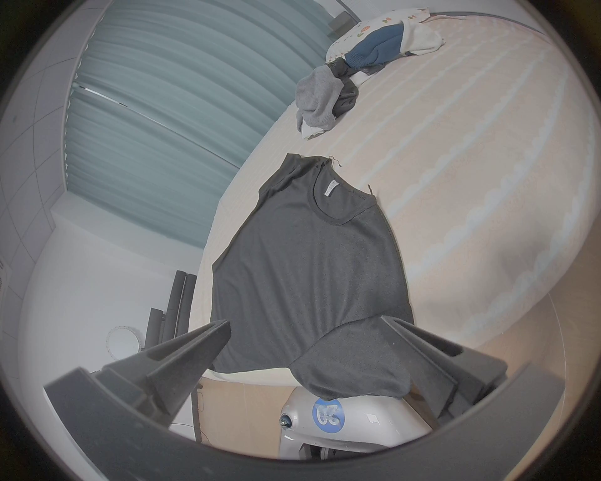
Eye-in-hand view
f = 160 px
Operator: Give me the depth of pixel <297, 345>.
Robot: 0.20 metres
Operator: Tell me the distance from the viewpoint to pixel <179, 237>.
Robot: 2.14 metres
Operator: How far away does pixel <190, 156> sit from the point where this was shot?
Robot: 1.34 metres
